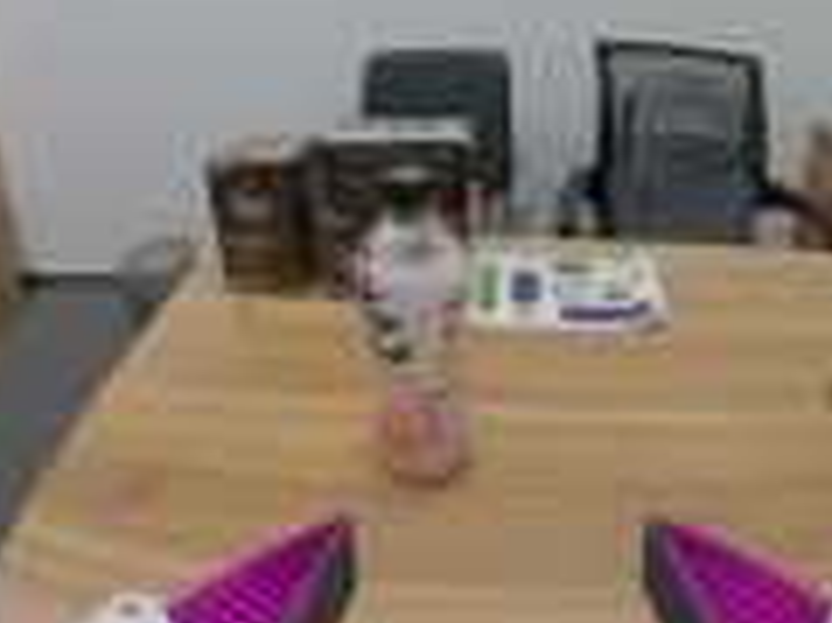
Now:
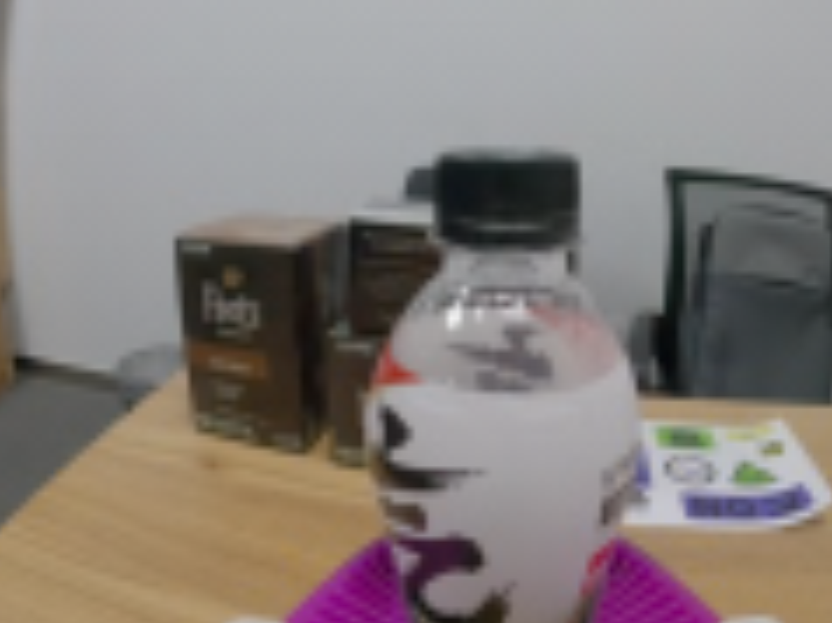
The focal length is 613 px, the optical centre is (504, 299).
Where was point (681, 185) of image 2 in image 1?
[609, 56]
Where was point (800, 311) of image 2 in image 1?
[717, 165]
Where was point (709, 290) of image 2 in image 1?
[632, 147]
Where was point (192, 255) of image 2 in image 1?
[218, 175]
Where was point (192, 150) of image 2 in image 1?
[168, 59]
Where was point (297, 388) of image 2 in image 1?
[297, 253]
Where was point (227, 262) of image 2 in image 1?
[244, 176]
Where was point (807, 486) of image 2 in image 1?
[651, 301]
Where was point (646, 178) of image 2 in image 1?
[585, 46]
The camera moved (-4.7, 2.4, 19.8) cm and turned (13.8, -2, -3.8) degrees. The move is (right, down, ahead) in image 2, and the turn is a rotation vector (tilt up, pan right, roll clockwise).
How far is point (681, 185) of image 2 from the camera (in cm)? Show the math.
Match in image 1: (609, 56)
Lens distortion: too large to triangulate
Depth ≈ 120.9 cm
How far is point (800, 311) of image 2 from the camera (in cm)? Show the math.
Match in image 1: (717, 165)
Lens distortion: too large to triangulate
Depth ≈ 105.8 cm
